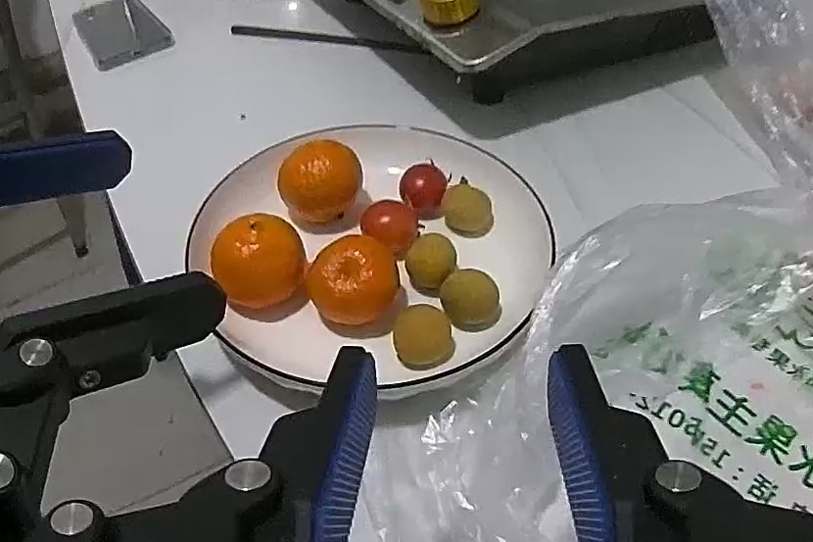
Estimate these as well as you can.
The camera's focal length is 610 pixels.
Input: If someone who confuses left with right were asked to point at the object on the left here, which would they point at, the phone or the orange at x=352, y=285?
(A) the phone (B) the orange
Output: (B) the orange
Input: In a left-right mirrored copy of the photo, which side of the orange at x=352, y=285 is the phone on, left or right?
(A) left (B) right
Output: (B) right
